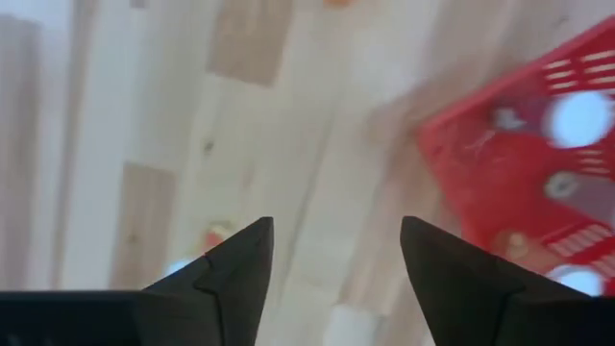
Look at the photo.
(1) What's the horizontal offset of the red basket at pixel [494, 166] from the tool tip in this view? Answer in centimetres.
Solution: 12.0 centimetres to the right.
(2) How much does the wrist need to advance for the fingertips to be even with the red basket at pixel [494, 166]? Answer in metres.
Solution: Around 0.111 metres.
